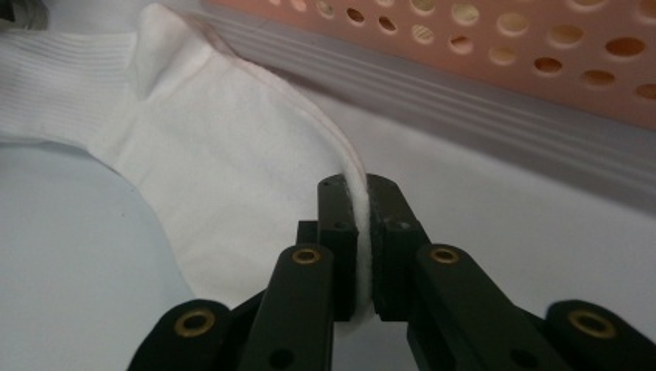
> What depth would a depth sensor at the camera report for point (381,328)?
It's 4.9in away.
> Depth check: is point (135,328) in front of point (54,201) from the camera's point of view?
Yep.
> What's the camera's distance to the sock at (232,155)?
Depth: 5.8in.
> Depth to point (209,163), please.
Looks like 6.1in.
> What's the distance to point (283,181) from the camera position?
5.0in, roughly.
> Report the point-to-point distance between the sock at (232,155) and point (283,181).
Close to 1.3in.
